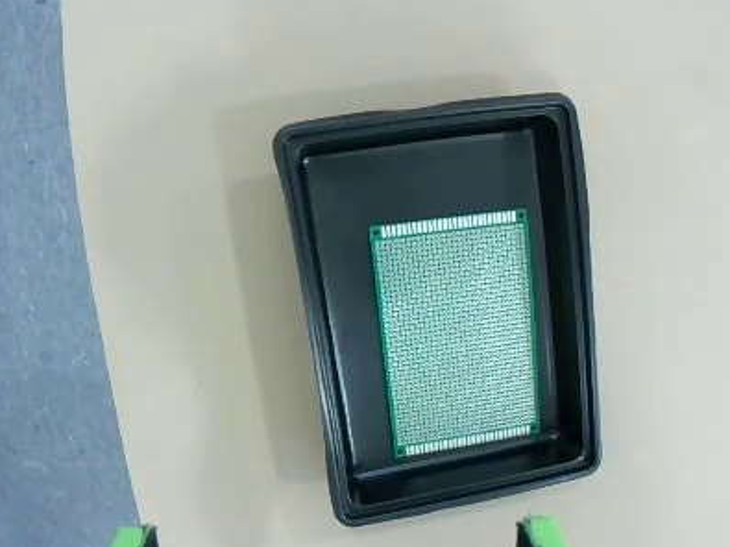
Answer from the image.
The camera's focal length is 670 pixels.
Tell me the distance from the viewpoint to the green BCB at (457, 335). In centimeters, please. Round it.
33 centimeters.
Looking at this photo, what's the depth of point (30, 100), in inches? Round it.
42 inches.
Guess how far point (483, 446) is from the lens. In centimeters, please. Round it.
34 centimeters.
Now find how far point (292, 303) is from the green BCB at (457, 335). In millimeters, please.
83 millimeters.
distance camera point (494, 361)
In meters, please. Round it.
0.33 meters.
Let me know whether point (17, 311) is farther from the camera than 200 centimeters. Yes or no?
No.
